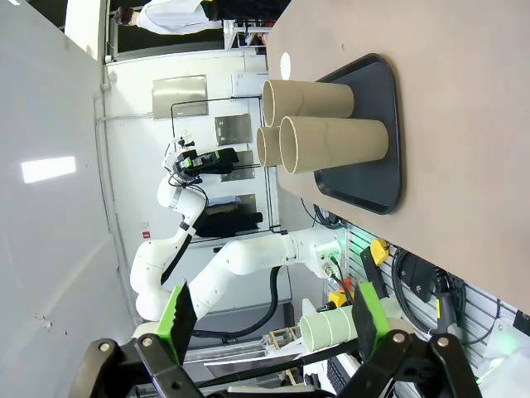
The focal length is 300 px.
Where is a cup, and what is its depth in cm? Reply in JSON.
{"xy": [286, 97], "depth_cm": 47.5}
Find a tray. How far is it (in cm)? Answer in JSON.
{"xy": [368, 186], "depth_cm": 52.0}
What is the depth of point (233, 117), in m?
4.13
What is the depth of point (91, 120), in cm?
346.1
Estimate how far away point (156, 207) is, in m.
4.13
